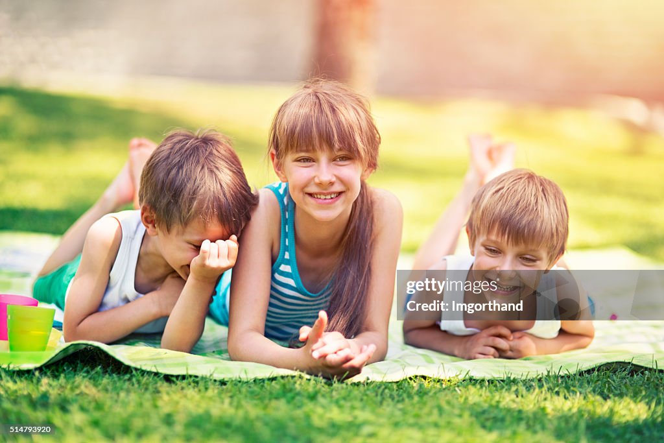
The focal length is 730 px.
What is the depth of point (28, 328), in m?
3.094
